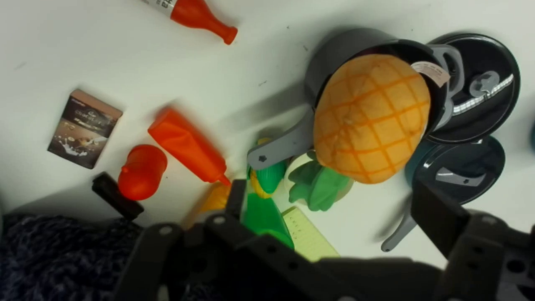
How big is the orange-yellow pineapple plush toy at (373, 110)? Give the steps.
Actual size ~ 9.1 cm
Endpoints: (344, 175), (397, 58)
Size in the image = sqrt((397 - 344)**2 + (175 - 58)**2) = 128 px
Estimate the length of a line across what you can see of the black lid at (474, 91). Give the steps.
Actual size ~ 11.4 cm
Endpoints: (472, 141), (477, 34)
Size in the image = sqrt((477 - 472)**2 + (141 - 34)**2) = 107 px
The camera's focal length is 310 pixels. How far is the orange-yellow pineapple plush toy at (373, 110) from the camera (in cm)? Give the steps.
Distance from the camera = focal length * actual size / size in the image = 310 * 9.1 / 128 = 22.0 cm
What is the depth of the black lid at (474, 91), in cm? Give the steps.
Distance from the camera = focal length * actual size / size in the image = 310 * 11.4 / 107 = 33.0 cm
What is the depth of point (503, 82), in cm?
32.2
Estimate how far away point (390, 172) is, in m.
0.23
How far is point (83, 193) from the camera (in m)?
0.38
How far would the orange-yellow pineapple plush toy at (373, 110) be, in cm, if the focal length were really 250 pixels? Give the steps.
Distance from the camera = focal length * actual size / size in the image = 250 * 9.1 / 128 = 17.8 cm
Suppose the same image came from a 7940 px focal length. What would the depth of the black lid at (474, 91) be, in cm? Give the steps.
Distance from the camera = focal length * actual size / size in the image = 7940 * 11.4 / 107 = 845.9 cm
